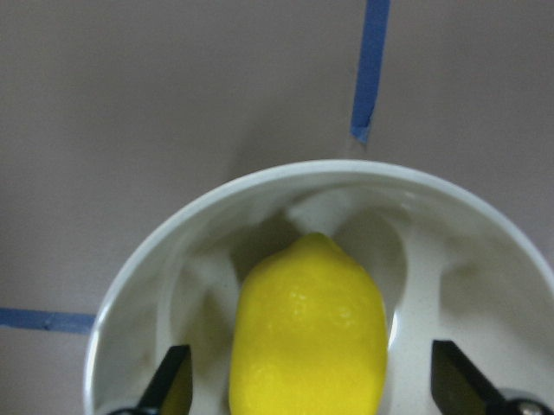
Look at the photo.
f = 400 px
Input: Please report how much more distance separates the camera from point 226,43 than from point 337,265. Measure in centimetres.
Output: 3 centimeters.
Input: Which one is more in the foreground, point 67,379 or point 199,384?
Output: Point 199,384.
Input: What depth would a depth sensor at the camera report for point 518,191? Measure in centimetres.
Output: 18 centimeters.
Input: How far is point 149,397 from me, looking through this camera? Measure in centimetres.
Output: 11 centimeters.
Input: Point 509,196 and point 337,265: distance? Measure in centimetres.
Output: 10 centimeters.
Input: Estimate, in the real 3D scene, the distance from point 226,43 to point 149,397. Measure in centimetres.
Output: 14 centimeters.
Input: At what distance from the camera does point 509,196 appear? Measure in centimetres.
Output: 18 centimeters.
